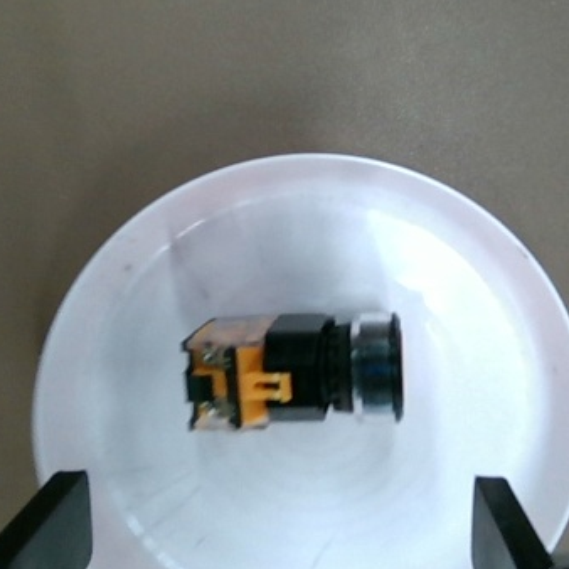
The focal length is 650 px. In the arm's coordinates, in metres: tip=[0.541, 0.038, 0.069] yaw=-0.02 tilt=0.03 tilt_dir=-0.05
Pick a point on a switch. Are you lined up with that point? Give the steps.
Switch: pixel (295, 371)
Spot straight below the gripper: (291, 432)
Offset right in the picture ≈ 0.002 m
Offset up in the picture ≈ 0.021 m
Picture right, in the arm's axes = (cos(yaw), sin(yaw)) = (cos(-0.02), sin(-0.02)) = (1.000, -0.020)
Picture up, in the arm's axes = (-sin(yaw), cos(yaw)) = (0.020, 1.000)
Move = offset right × picture right + offset up × picture up = 0.002 × (1.000, -0.020) + 0.021 × (0.020, 1.000) = (0.002, 0.021) m
New position = tip + move = (0.541, 0.038) + (0.002, 0.021) = (0.543, 0.059) m
Distance to move = √(0.002² + 0.021²) = 0.021 m
Lined up (within 0.02 m)? 0.021 ≥ 0.02, so no
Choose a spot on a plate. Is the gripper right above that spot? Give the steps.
Plate: pixel (495, 287)
Spot straight below the gripper: (291, 432)
Offset right in the picture ≈ 0.069 m
Offset up in the picture ≈ 0.040 m
Picture right, in the arm's axes = (cos(yaw), sin(yaw)) = (cos(-0.02), sin(-0.02)) = (1.000, -0.020)
Picture up, in the arm's axes = (-sin(yaw), cos(yaw)) = (0.020, 1.000)
Move = offset right × picture right + offset up × picture up = 0.069 × (1.000, -0.020) + 0.040 × (0.020, 1.000) = (0.070, 0.039) m
New position = tip + move = (0.541, 0.038) + (0.070, 0.039) = (0.611, 0.077) m
Distance to move = √(0.070² + 0.039²) = 0.080 m
Lined up (within 0.02 m)? 0.080 ≥ 0.02, so no
